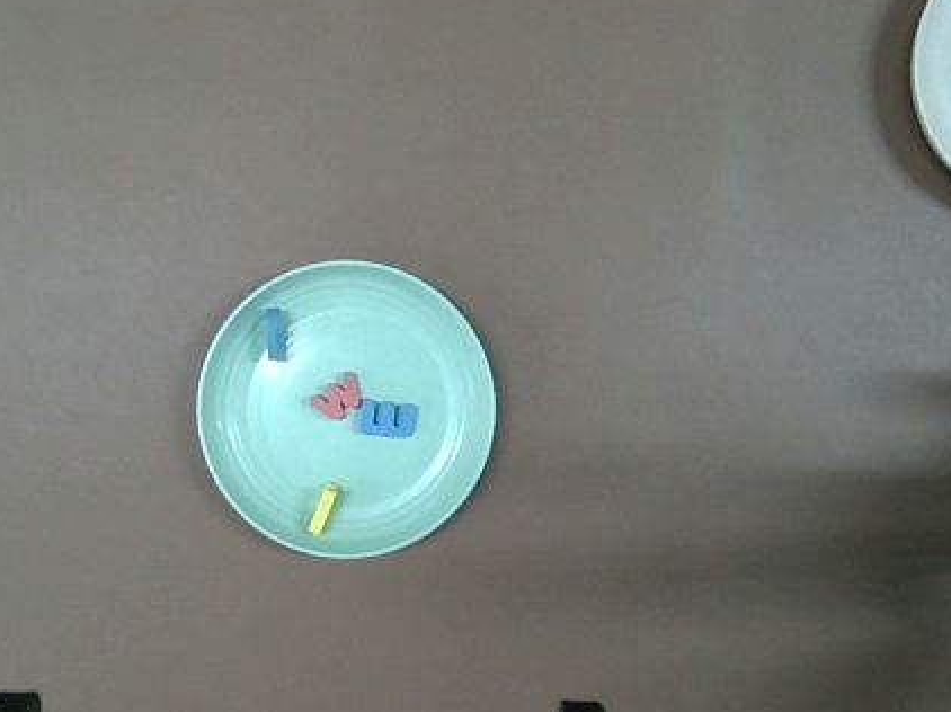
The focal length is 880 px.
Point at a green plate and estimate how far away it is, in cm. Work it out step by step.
Location: (361, 318)
Endpoints: (197, 410), (494, 410)
Size in the image = 494 - 197 = 297 px
Actual size ~ 20.0 cm
Depth = focal length * actual size / size in the image = 880 * 20.0 / 297 = 59.3 cm
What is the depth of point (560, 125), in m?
0.60
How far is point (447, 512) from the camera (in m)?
0.59
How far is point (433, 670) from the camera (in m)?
0.62
